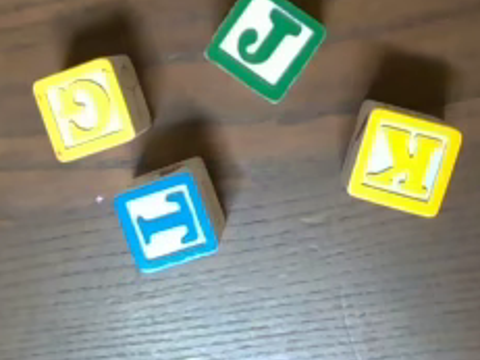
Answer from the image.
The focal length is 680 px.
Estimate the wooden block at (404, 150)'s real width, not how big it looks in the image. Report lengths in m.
0.032

